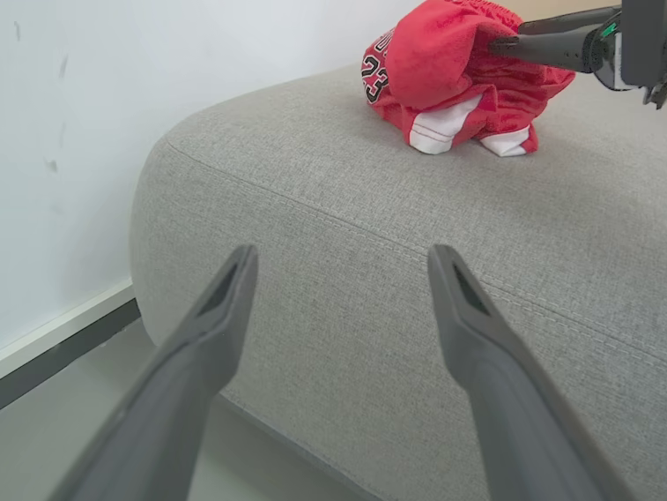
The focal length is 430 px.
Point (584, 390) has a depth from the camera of 24.1cm.
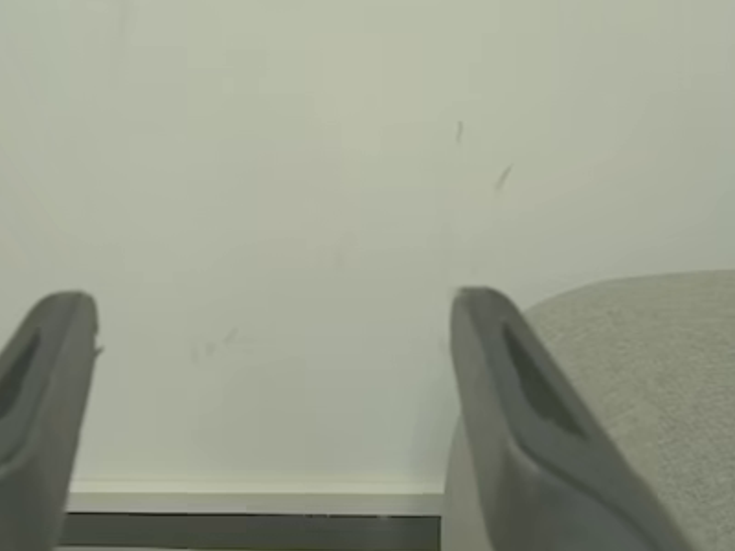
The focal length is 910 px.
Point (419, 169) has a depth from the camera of 65.5cm.
